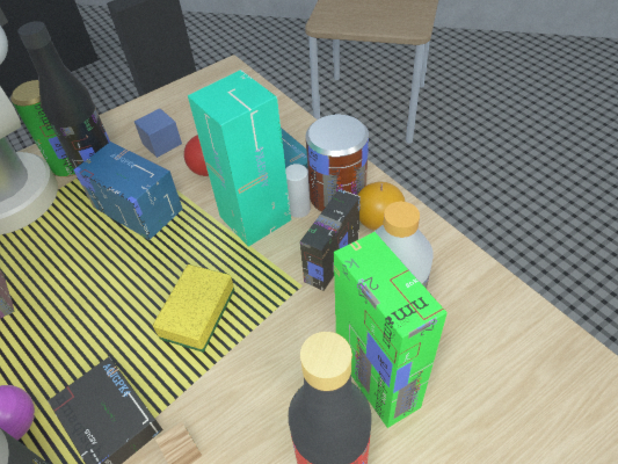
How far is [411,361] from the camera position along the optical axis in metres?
0.42

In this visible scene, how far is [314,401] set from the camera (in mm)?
334

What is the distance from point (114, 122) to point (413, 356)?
64.3 cm

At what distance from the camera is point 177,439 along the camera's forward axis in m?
0.49

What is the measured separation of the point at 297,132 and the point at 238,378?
0.40m

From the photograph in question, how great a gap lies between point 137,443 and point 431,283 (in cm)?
35.5

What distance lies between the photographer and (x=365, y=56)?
8.481 feet

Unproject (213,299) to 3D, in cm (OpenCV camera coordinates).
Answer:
(-10.4, 7.4, 58.1)

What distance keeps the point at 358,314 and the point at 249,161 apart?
8.74 inches

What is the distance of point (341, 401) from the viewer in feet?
1.10

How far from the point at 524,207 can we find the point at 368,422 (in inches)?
67.44

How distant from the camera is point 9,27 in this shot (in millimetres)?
2361

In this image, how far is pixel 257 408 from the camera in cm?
53.1

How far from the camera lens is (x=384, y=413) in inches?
19.68

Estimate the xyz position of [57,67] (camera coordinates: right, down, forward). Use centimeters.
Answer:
(-29.5, -19.3, 61.7)

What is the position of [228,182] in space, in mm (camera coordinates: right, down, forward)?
(-89, -55, 593)

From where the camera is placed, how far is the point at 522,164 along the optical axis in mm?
2053
